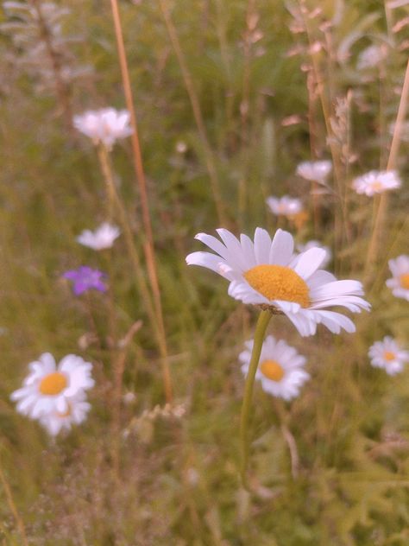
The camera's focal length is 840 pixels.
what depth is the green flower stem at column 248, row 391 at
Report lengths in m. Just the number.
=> 0.215
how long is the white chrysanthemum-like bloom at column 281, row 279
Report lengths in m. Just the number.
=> 0.046
